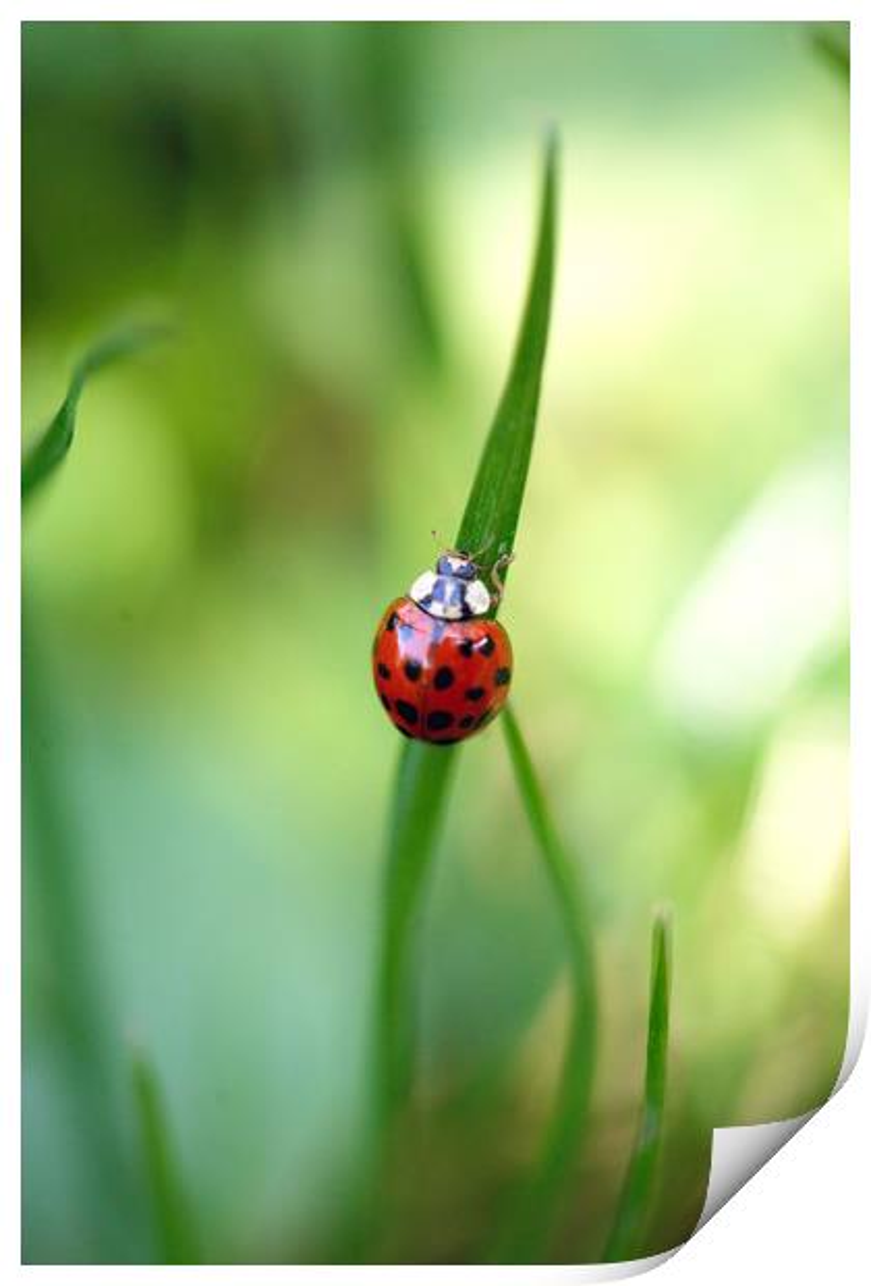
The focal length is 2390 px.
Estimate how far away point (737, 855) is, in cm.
9.5
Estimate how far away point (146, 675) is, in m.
0.09
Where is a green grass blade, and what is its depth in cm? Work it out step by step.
Location: (432, 762)
Edge pixels: (382, 1127), (548, 148)
Size in pixels = √((548 − 382)² + (1127 − 148)²) = 993 px
True size ≈ 3.8 cm
Distance = focal length × true size ÷ size in pixels = 2390 × 3.8 ÷ 993 = 9.1 cm
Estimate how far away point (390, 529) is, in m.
0.09
